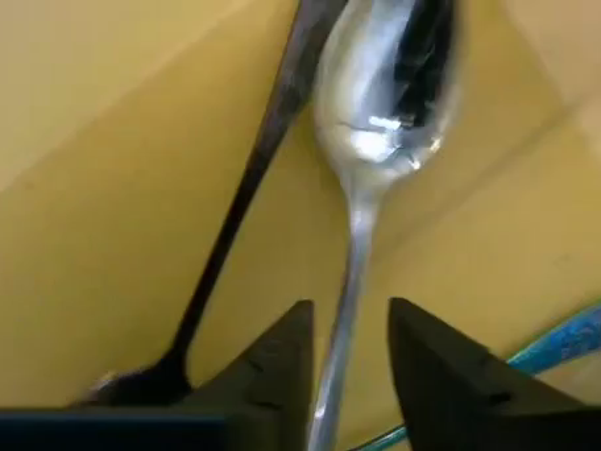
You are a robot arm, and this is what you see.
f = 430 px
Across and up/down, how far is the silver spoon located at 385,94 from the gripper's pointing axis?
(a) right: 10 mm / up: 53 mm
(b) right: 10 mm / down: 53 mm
a
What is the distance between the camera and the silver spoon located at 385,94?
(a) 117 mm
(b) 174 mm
a
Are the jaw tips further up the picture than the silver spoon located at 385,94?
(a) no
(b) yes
a
